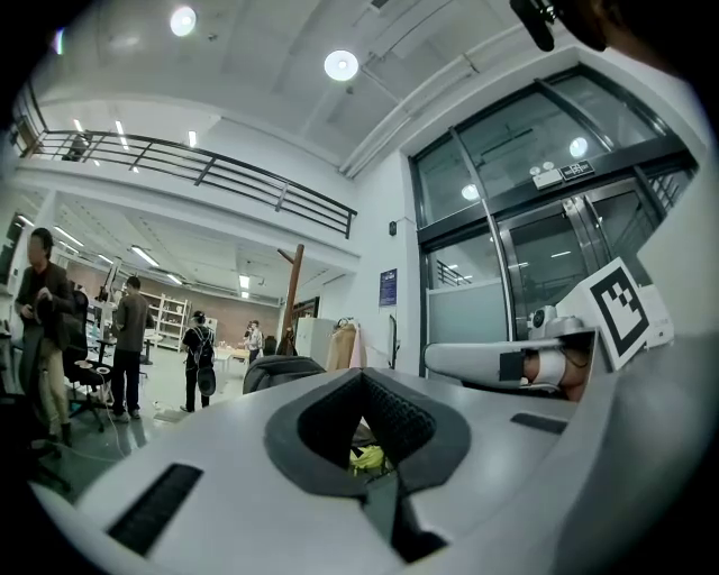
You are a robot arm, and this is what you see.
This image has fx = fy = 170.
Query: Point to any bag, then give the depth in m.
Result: (281,372), 0.50m
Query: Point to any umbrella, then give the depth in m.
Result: can't see any umbrella
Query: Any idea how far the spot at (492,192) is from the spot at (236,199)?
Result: approximately 3.14m
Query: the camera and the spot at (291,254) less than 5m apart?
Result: yep
